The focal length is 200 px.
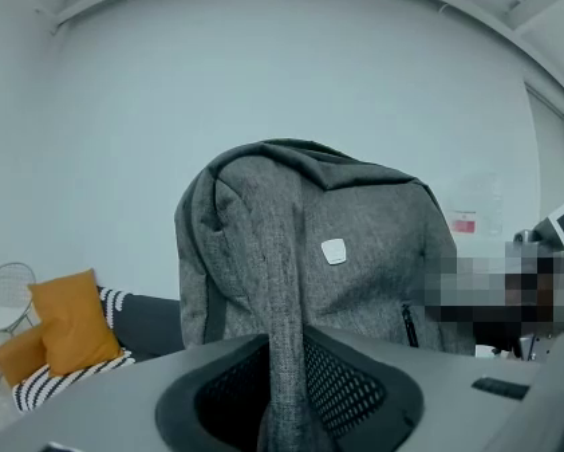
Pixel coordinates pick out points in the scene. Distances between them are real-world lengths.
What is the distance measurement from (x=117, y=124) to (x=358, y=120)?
1282mm

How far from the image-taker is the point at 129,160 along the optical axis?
0.884 meters

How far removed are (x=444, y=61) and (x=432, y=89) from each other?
1.005 feet

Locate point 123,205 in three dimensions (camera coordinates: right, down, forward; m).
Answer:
(-0.823, -0.102, 0.903)

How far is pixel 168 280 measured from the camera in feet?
3.080

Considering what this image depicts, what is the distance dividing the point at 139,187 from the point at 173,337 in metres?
0.763

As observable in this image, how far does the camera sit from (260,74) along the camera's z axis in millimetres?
862

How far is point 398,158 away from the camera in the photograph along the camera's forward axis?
90.0cm

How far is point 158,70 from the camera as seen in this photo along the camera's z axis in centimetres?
84.7

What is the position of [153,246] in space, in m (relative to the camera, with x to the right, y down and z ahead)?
(-0.646, 0.102, 0.923)

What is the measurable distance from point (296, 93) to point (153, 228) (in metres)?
0.969

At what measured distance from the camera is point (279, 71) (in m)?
0.862

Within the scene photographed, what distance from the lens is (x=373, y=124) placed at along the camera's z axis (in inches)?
34.89

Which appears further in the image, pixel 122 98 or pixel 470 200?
pixel 122 98

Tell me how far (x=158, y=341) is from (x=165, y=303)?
0.196 metres

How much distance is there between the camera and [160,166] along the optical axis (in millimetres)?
891

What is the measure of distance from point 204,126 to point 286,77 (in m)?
0.472

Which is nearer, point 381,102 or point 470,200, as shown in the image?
point 470,200

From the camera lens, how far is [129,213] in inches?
35.72

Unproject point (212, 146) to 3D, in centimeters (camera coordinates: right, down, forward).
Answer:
(-32.9, -37.1, 88.9)
